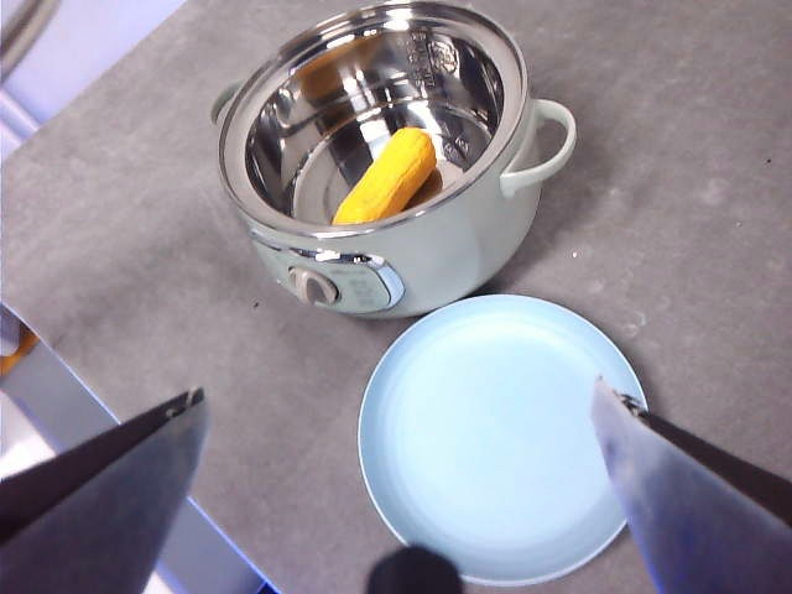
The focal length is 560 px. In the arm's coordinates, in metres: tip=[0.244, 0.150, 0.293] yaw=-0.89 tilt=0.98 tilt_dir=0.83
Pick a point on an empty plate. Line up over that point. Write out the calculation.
Empty plate: pixel (495, 432)
Where the gripper would land: (487, 569)
Offset right in the image: about 0.013 m
Offset up in the image: about 0.089 m
Image right, in the arm's axes = (cos(yaw), sin(yaw)) = (cos(-0.89), sin(-0.89)) = (0.629, -0.777)
Image up, in the arm's axes = (-sin(yaw), cos(yaw)) = (0.777, 0.629)
Move = offset right * image right + offset up * image up = 0.013 * (0.629, -0.777) + 0.089 * (0.777, 0.629) = (0.077, 0.046) m
Goal = tip + move = (0.244, 0.150) + (0.077, 0.046) = (0.321, 0.196) m
Length of the move = sqrt(0.077^2 + 0.046^2) = 0.090 m
Lined up before moving (within 0.02 m)? 0.090 >= 0.02, so no
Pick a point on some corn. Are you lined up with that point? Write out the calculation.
Corn: pixel (386, 178)
Where the gripper would land: (487, 569)
Offset right in the image: about -0.054 m
Offset up in the image: about 0.269 m
Image right, in the arm's axes = (cos(yaw), sin(yaw)) = (cos(-0.89), sin(-0.89)) = (0.629, -0.777)
Image up, in the arm's axes = (-sin(yaw), cos(yaw)) = (0.777, 0.629)
Move = offset right * image right + offset up * image up = -0.054 * (0.629, -0.777) + 0.269 * (0.777, 0.629) = (0.175, 0.211) m
Goal = tip + move = (0.244, 0.150) + (0.175, 0.211) = (0.419, 0.361) m
Length of the move = sqrt(0.175^2 + 0.211^2) = 0.274 m
Lined up (within 0.02 m)? 0.274 >= 0.02, so no
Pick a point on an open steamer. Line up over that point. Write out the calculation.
Open steamer: pixel (407, 248)
Where the gripper would land: (487, 569)
Offset right in the image: about -0.032 m
Offset up in the image: about 0.179 m
Image right, in the arm's axes = (cos(yaw), sin(yaw)) = (cos(-0.89), sin(-0.89)) = (0.629, -0.777)
Image up, in the arm's axes = (-sin(yaw), cos(yaw)) = (0.777, 0.629)
Move = offset right * image right + offset up * image up = -0.032 * (0.629, -0.777) + 0.179 * (0.777, 0.629) = (0.119, 0.137) m
Goal = tip + move = (0.244, 0.150) + (0.119, 0.137) = (0.363, 0.287) m
Length of the move = sqrt(0.119^2 + 0.137^2) = 0.181 m
Lined up before moving (within 0.02 m)? 0.181 >= 0.02, so no
